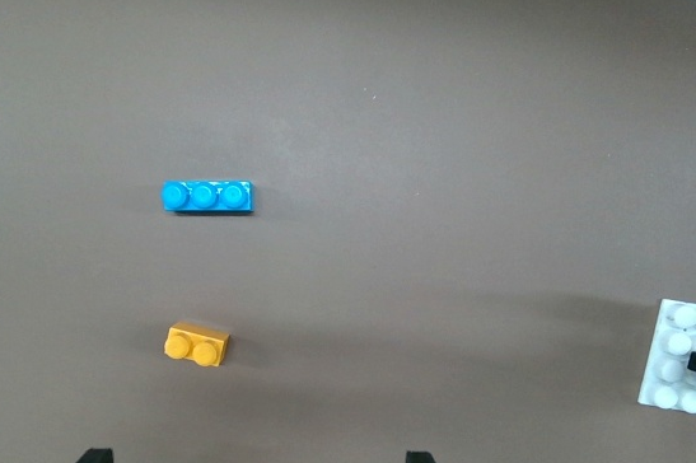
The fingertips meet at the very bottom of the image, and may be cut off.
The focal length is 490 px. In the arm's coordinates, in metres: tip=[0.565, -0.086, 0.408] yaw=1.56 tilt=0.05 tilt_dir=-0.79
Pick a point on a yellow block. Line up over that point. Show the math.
Yellow block: at (194, 342)
Where the gripper would land: (296, 284)
Error right in the picture ≈ -0.112 m
Error up in the picture ≈ -0.056 m
Picture right, in the arm's axes = (cos(yaw), sin(yaw)) = (cos(1.56), sin(1.56)) = (0.011, 1.000)
Picture up, in the arm's axes = (-sin(yaw), cos(yaw)) = (-1.000, 0.011)
Move = error right × picture right + error up × picture up = -0.112 × (0.011, 1.000) + (-0.056) × (-1.000, 0.011) = (0.055, -0.113) m
Target = tip + move = (0.565, -0.086) + (0.055, -0.113) = (0.620, -0.199) m
Distance to move = √(0.055² + (-0.113)²) = 0.126 m
Already lined up (within 0.02 m)? 0.126 ≥ 0.02, so no
